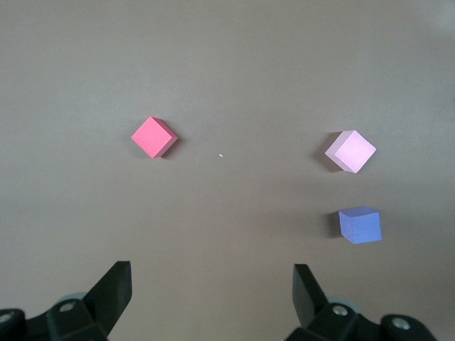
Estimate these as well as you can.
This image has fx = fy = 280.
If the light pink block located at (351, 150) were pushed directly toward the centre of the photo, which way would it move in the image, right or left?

Left.

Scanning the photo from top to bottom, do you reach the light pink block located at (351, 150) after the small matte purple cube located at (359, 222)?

No.

